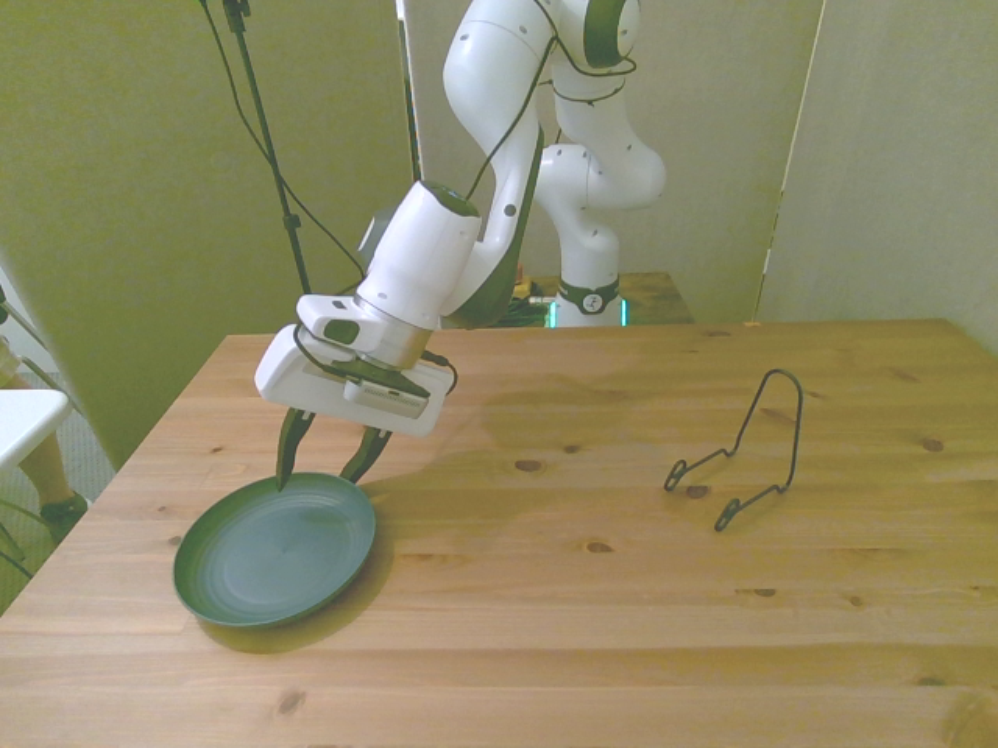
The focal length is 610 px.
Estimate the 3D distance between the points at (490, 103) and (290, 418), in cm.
39.9
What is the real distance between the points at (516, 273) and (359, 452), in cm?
26.7
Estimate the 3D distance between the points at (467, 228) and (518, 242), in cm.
12.6
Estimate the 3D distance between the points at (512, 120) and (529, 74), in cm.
5.5
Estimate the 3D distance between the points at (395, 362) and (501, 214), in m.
0.229
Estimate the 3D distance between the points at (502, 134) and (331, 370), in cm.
32.7
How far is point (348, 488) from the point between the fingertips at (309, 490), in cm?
4.1
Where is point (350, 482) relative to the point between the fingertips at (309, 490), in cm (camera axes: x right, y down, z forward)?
4.1, -0.6, 1.1
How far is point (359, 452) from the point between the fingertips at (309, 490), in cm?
6.5
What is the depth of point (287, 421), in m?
0.614
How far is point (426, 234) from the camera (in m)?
0.571
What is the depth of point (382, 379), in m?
0.635
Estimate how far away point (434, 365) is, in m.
0.677
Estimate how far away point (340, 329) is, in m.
0.568
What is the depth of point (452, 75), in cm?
68.3
